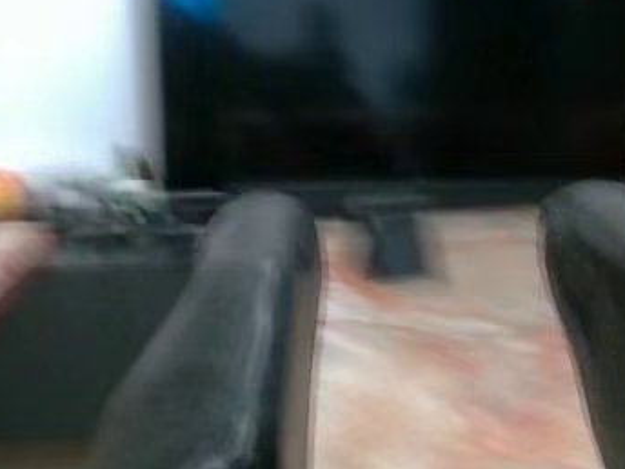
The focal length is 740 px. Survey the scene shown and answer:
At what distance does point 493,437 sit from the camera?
433 millimetres

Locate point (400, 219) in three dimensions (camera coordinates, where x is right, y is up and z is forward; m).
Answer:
(0.086, 0.016, 0.717)

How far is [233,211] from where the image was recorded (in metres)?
0.092

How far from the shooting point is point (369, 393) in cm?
49.2

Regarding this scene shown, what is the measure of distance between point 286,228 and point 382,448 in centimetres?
36.6

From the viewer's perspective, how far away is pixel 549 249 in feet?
0.316

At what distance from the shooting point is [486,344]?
1.834 ft

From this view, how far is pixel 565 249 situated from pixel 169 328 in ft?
0.164

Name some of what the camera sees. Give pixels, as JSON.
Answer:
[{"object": "television", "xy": [402, 29]}]

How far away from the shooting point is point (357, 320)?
61.8 centimetres

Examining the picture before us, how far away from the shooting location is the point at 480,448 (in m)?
0.423

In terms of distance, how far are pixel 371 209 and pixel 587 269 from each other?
0.627 m

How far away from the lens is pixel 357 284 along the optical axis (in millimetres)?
710

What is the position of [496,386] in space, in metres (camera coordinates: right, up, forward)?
(0.126, -0.104, 0.496)
